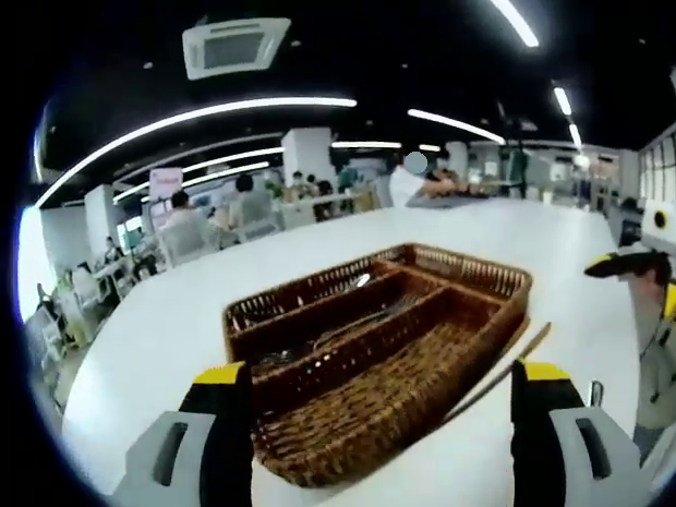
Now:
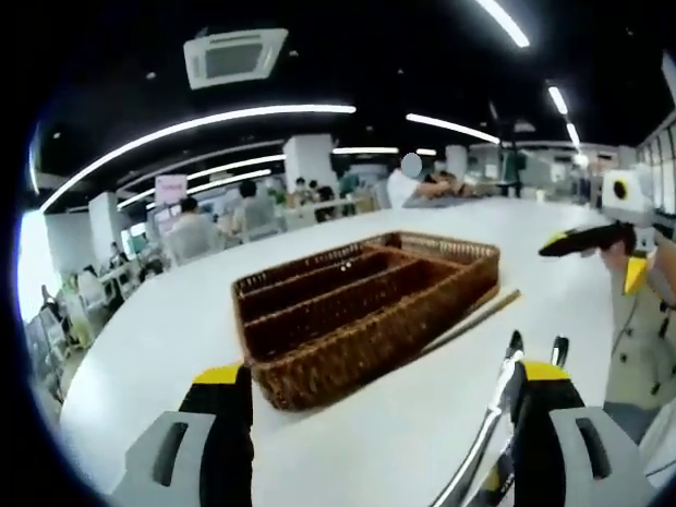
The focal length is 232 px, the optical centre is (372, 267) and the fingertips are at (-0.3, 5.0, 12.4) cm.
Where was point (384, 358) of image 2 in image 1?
[416, 423]
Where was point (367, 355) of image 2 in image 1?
[400, 425]
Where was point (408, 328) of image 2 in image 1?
[446, 390]
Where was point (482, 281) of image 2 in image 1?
[516, 316]
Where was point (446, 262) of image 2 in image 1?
[478, 294]
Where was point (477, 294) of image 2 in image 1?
[510, 332]
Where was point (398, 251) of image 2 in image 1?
[418, 273]
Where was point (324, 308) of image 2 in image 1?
[337, 356]
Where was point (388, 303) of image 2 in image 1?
[412, 344]
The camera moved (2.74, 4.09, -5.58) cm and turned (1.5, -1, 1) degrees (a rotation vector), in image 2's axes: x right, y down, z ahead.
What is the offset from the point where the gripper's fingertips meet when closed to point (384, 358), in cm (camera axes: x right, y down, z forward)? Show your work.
Same point in image 1: (416, 423)
Lens distortion: too large to triangulate
Depth by eye ≈ 19.7 cm
Right of the camera ≈ 1.1 cm
Down from the camera ≈ 8.1 cm
From the fingertips = (right, down, depth) - fingertips = (1.1, 8.1, 19.7) - (-0.3, 5.0, 12.4) = (1.4, 3.1, 7.3) cm
Between the fingers? no
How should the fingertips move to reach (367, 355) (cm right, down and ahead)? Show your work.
Same point in image 1: (400, 425)
Lens distortion: too large to triangulate
Depth by eye ≈ 18.6 cm
Right of the camera ≈ -0.4 cm
Down from the camera ≈ 7.5 cm
From the fingertips = (right, down, depth) - fingertips = (-0.4, 7.5, 18.6) - (-0.3, 5.0, 12.4) = (-0.1, 2.5, 6.2) cm
Between the fingers? no
